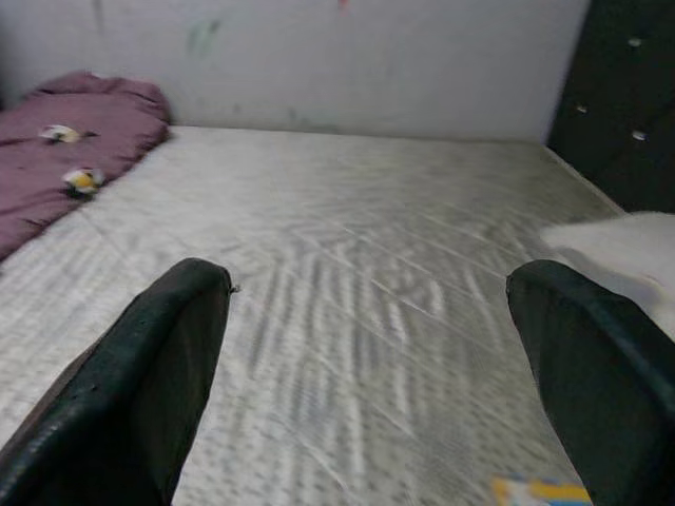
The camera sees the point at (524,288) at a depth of 9.8 centimeters.
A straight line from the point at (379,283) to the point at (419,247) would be 15.4 centimeters long.
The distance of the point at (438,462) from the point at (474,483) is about 3.9 centimeters.
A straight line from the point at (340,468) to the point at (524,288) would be 41.8 centimeters long.
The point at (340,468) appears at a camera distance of 45.2 centimeters.
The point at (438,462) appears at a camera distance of 46.3 centimeters.
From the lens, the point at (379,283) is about 73.5 centimeters away.
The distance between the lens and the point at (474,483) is 44.5 centimeters.
